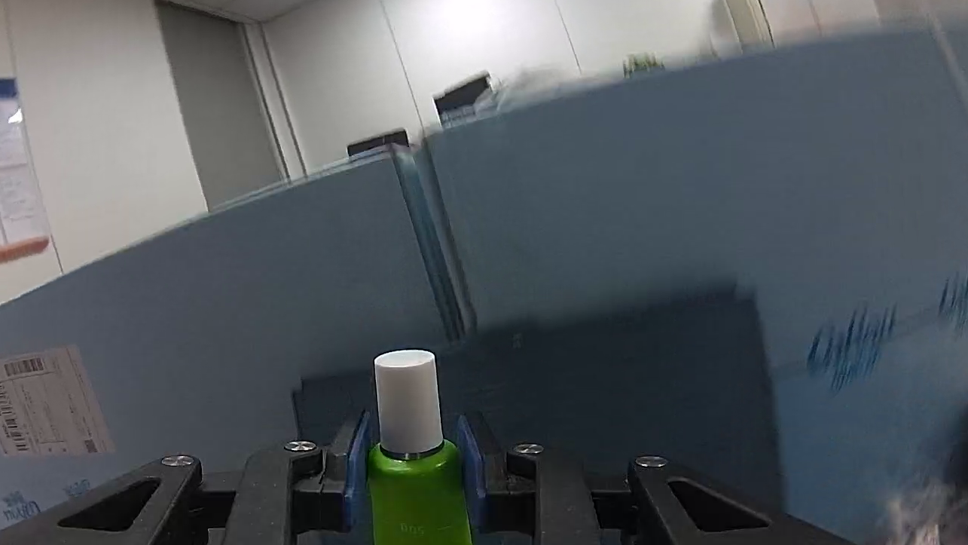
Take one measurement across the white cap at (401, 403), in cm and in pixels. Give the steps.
Physical span ≈ 1.4 cm
Edges: (377, 406), (439, 400)
Apparent span = √((439 − 377)² + (406 − 400)²) = 62 px
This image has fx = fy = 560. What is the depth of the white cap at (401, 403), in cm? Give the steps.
Depth = focal length × physical span ÷ apparent span = 560 × 1.4 ÷ 62 = 12.6 cm
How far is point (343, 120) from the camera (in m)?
3.958
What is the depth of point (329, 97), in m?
3.962
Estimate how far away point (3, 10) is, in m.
1.856
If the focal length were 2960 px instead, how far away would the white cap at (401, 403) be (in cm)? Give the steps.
Depth = focal length × physical span ÷ apparent span = 2960 × 1.4 ÷ 62 = 66.8 cm
